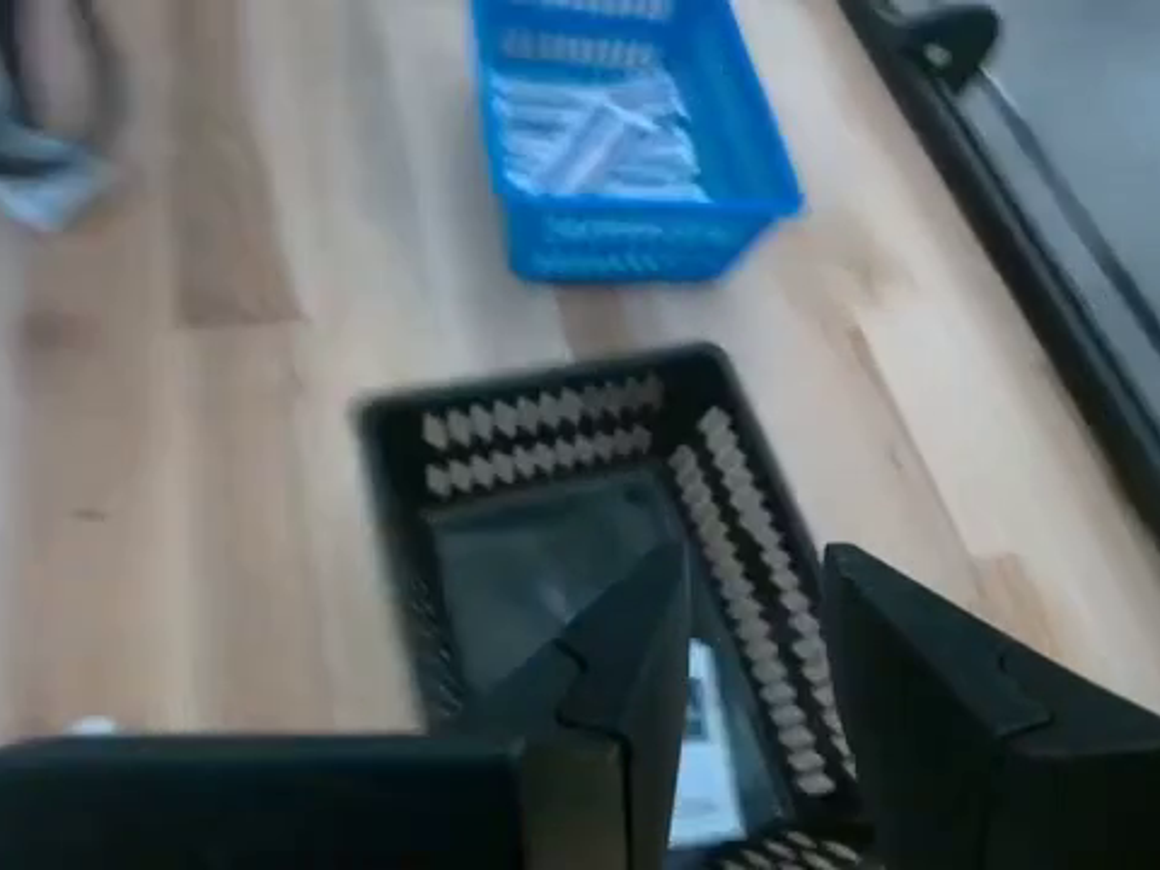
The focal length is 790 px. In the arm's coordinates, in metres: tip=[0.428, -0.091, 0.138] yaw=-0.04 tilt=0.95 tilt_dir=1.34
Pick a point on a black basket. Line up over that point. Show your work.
Black basket: pixel (561, 520)
Where the gripper would land: (586, 759)
Gap right in the picture ≈ -0.014 m
Gap up in the picture ≈ 0.075 m
Picture right, in the arm's axes = (cos(yaw), sin(yaw)) = (cos(-0.04), sin(-0.04)) = (0.999, -0.040)
Picture up, in the arm's axes = (-sin(yaw), cos(yaw)) = (0.040, 0.999)
Move = gap right · picture right + gap up · picture up = -0.014 · (0.999, -0.040) + 0.075 · (0.040, 0.999) = (-0.011, 0.075) m
Goal = tip + move = (0.428, -0.091) + (-0.011, 0.075) = (0.417, -0.016) m
Length of the move = √((-0.011)² + 0.075²) = 0.076 m
Lined up before moving (within 0.02 m)? 0.076 ≥ 0.02, so no
